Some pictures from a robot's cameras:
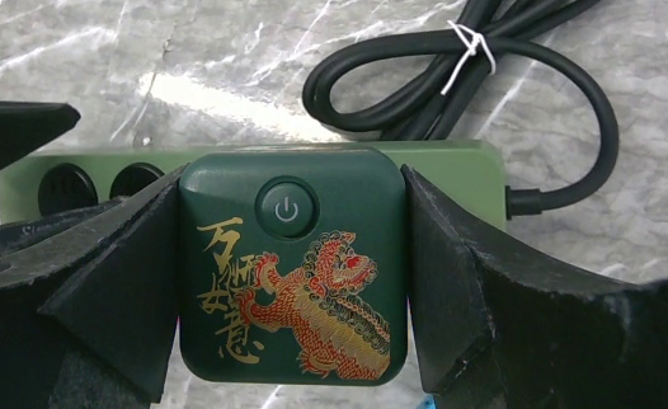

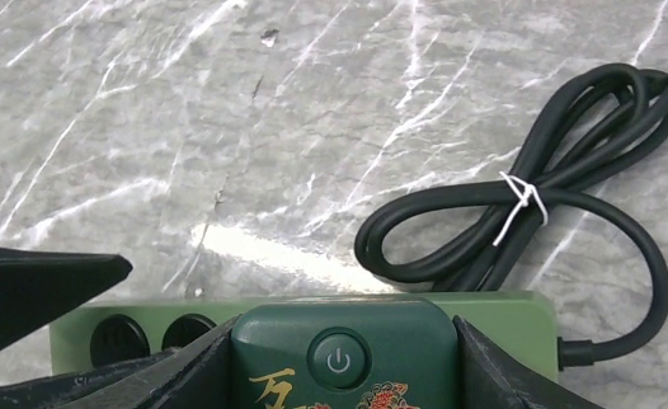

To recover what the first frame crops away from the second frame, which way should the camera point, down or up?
up
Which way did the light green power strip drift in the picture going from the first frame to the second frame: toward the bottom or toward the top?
toward the bottom
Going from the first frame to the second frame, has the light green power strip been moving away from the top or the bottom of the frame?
the top
